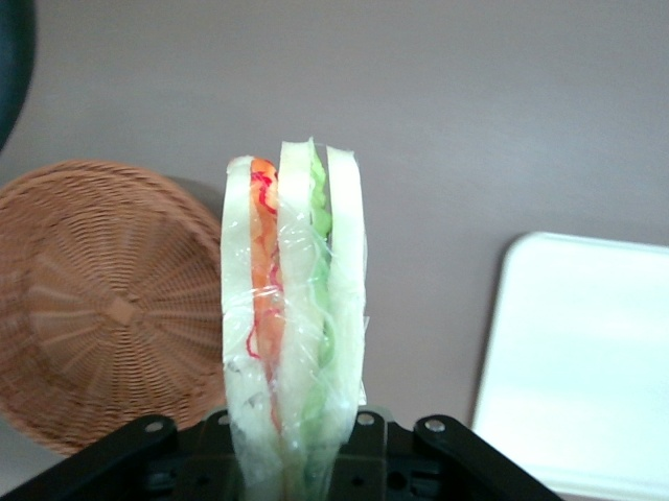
Compute the depth of pixel column 428, row 429 in camera coordinates. Round it. Reply in plain English. -> Seen from the camera, pixel column 428, row 429 lies at a depth of 11 centimeters.
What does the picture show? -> A sandwich in clear wrap stands at a black gripper over a grey surface, with a round woven basket on the left and a white tray on the right.
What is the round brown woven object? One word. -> Basket
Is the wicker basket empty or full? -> The wicker basket looks empty.
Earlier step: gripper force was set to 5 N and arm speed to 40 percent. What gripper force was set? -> 5 N
